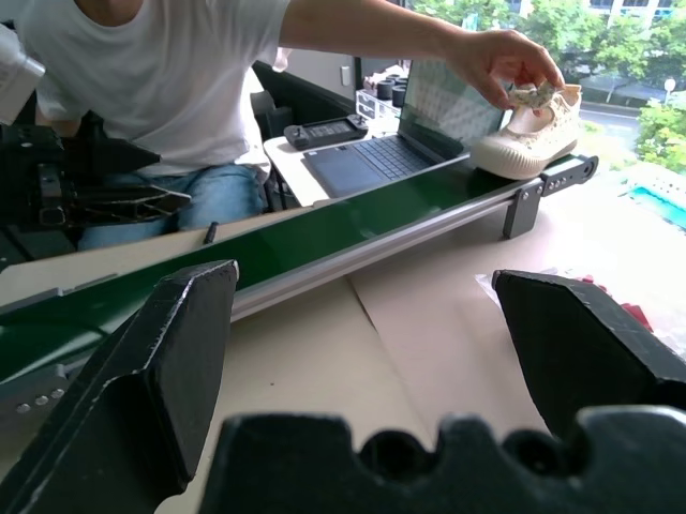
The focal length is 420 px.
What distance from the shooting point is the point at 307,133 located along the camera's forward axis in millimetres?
923

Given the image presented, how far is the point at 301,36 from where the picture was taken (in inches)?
22.95

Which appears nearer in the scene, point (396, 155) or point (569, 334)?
point (569, 334)

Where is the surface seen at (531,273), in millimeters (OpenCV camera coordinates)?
(41, 3, 93)

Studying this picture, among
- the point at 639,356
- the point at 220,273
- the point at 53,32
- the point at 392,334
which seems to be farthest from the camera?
the point at 53,32

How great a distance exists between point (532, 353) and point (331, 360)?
0.269 m

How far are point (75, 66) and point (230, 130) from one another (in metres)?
0.279

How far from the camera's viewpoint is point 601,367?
6.6 centimetres

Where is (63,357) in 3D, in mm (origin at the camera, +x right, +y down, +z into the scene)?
(-194, 67, 294)

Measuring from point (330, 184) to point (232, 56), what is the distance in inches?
10.80

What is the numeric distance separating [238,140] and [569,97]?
628 millimetres

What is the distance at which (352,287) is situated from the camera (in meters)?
0.403

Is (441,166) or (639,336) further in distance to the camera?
(441,166)

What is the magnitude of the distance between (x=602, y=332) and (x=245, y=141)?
0.894 m

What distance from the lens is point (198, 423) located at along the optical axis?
0.072 m

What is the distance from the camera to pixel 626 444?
0.154 feet

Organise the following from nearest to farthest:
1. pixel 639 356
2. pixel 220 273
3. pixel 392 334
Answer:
pixel 639 356 → pixel 220 273 → pixel 392 334

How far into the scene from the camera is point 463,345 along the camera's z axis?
1.117 feet

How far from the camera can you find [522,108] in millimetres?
447

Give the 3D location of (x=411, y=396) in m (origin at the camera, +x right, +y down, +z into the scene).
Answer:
(0.051, 0.100, 0.313)

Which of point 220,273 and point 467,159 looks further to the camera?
point 467,159

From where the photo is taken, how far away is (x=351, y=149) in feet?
2.714

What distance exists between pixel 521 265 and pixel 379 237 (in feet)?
0.487
